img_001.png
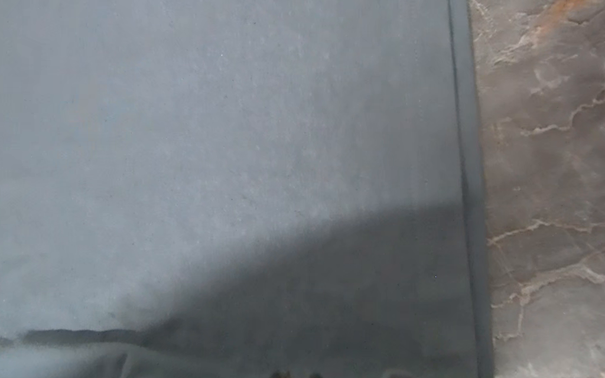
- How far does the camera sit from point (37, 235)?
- Approximately 28.9 cm.
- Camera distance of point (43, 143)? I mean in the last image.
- Maybe 29.1 cm.
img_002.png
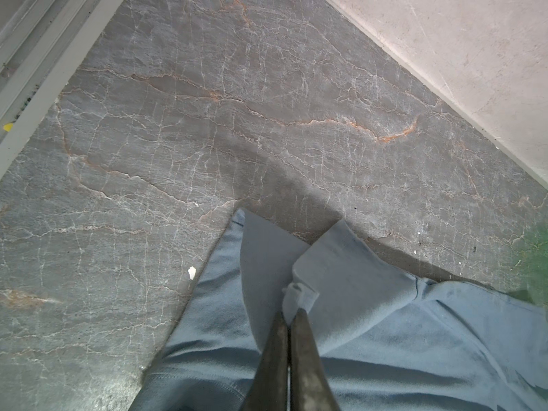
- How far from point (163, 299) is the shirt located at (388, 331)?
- About 23.4 cm, straight-line.
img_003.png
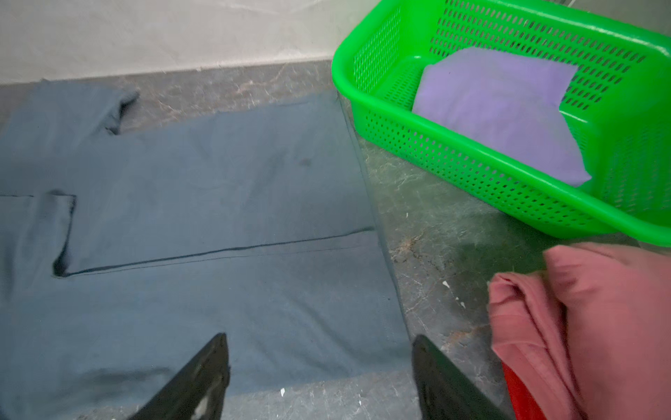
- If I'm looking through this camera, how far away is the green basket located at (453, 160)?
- That's 26.3 cm.
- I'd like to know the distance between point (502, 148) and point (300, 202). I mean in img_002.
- Roughly 38.2 cm in a straight line.
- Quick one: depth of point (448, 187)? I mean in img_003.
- Looks like 31.3 cm.
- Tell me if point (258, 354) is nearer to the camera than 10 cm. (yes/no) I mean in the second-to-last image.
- no
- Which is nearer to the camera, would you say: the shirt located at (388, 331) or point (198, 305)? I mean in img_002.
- Point (198, 305) is closer to the camera.
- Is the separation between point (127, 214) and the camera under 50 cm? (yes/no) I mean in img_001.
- yes
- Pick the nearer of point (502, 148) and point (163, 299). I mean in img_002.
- That's point (163, 299).
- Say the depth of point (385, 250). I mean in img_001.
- 19.1 cm from the camera.
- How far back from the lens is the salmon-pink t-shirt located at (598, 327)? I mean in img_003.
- 16.4 cm.
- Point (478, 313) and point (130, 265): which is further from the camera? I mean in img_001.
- Looks like point (130, 265).
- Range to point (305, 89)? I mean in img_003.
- I'd say 39.8 cm.
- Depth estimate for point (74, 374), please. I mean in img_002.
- Somewhere near 18.8 cm.
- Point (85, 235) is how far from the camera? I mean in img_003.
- Approximately 30.8 cm.
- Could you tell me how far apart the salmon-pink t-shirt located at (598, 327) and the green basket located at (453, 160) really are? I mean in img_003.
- About 16.8 cm, straight-line.
